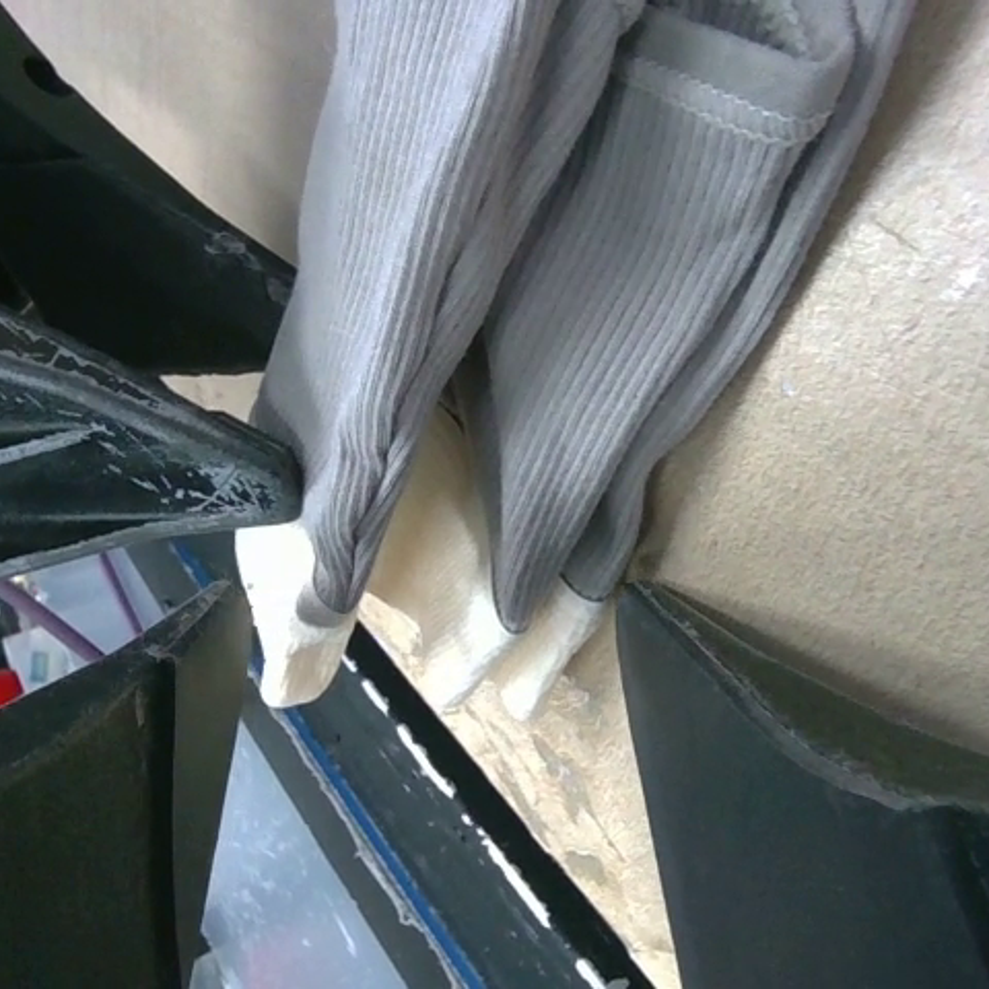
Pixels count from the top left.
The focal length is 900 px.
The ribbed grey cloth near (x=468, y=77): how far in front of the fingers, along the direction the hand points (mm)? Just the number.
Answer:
14
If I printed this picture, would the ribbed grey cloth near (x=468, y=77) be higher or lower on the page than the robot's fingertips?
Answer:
higher
